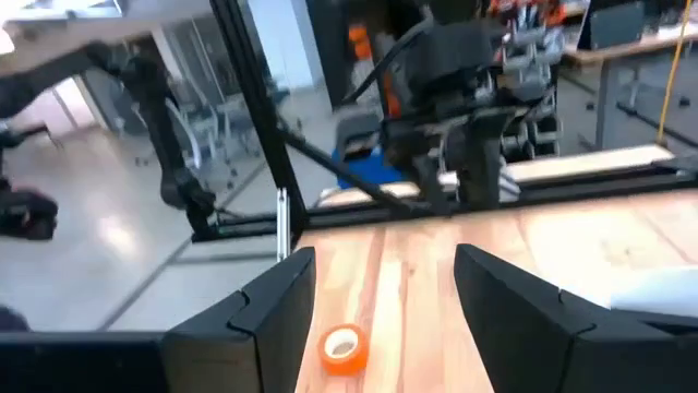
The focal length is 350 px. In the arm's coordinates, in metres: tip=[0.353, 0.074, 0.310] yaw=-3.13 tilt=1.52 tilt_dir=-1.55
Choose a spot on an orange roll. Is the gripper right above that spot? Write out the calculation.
Orange roll: at (343, 345)
Spot straight below the gripper: below the image
Gap right in the image ≈ -0.091 m
Gap up in the image ≈ 0.245 m
Image right, in the arm's axes = (cos(yaw), sin(yaw)) = (cos(-3.13), sin(-3.13)) = (-1.000, -0.012)
Image up, in the arm's axes = (-sin(yaw), cos(yaw)) = (0.012, -1.000)
Move = gap right × image right + gap up × image up = -0.091 × (-1.000, -0.012) + 0.245 × (0.012, -1.000) = (0.094, -0.244) m
New position = tip + move = (0.353, 0.074) + (0.094, -0.244) = (0.447, -0.170) m
Length of the move = √(0.094² + (-0.244)²) = 0.261 m
Lined up (within 0.02 m)? 0.261 ≥ 0.02, so no
